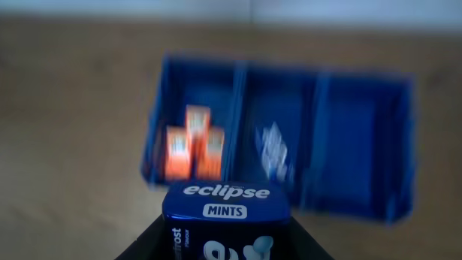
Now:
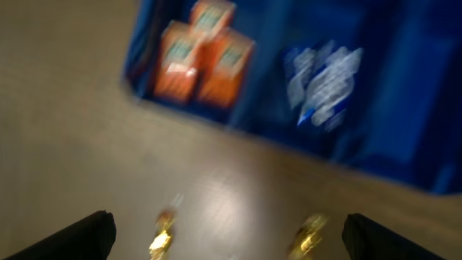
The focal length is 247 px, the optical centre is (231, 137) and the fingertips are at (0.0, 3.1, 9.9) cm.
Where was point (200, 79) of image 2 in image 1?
[195, 163]
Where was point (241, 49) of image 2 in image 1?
[219, 137]
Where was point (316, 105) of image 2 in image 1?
[275, 165]
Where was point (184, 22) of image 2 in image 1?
[180, 126]
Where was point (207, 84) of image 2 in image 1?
[201, 165]
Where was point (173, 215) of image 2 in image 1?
out of view
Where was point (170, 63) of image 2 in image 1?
[173, 155]
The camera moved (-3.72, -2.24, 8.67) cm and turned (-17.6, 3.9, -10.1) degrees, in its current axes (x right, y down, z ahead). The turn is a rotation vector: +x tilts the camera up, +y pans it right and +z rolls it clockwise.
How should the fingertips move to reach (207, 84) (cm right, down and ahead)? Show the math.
In image 1: (201, 165)
Lens distortion: small
With the camera's turn undone = (201, 165) rotated by (17.6, -3.9, 10.1) degrees = (185, 81)
Disparity in x = 185 - 207 = -22 px
Pixels from centre = 185 - 231 = -46 px
Depth = (focal length * move right - pixels from centre * move ahead) / disparity = (247 * (-3.72) - (-46) * 8.67) / (-22) = (-918.84 - (-398.82)) / (-22) = -520.02 / (-22) = 23.6 cm
Right of the camera = (x - centre x) * depth / focal length = (207 - 231) * 23.6 / 247 = -2.3 cm
Down from the camera = (y - centre y) * depth / focal length = (84 - 137) * 23.6 / 247 = -5.1 cm
From the fingertips = (right, down, depth) - fingertips = (-2.3, -5.1, 23.6) - (0.0, 3.1, 9.9) = (-2.3, -8.2, 13.7) cm
Would the fingertips close on that exact spot? no
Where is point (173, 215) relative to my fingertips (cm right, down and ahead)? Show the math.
In image 1: out of view, so can't triangulate
Estimated depth: about 27.4 cm
Right of the camera = (x - centre x) * depth / focal length = (173 - 231) * 27.4 / 247 = -6.4 cm
Down from the camera = (y - centre y) * depth / focal length = (215 - 137) * 27.4 / 247 = 8.7 cm
From the fingertips = (right, down, depth) - fingertips = (-6.4, 8.7, 27.4) - (0.0, 3.1, 9.9) = (-6.4, 5.6, 17.5) cm
Would the fingertips close on that exact spot? no
